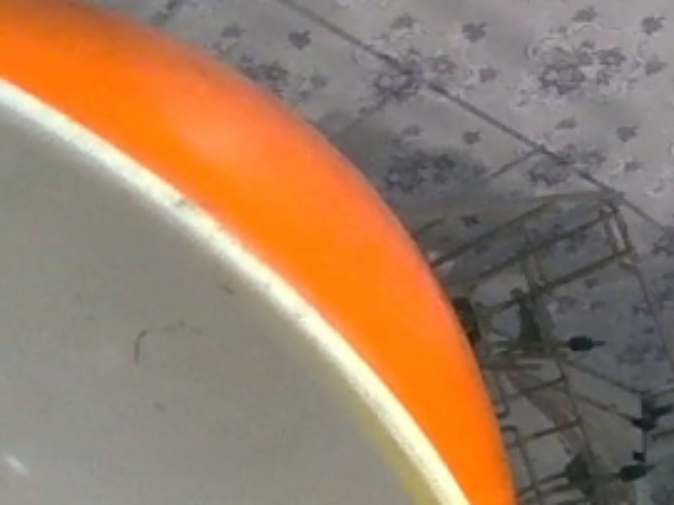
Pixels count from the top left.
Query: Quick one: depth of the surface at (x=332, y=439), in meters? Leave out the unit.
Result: 0.116
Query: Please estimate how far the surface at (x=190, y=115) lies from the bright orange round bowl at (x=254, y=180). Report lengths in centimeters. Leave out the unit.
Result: 0.7
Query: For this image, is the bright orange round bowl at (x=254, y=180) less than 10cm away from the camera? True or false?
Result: true
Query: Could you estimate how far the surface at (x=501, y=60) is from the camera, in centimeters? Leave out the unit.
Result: 48.7
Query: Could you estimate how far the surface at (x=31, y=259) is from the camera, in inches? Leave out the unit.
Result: 4.9
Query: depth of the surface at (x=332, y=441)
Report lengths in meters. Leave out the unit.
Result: 0.116
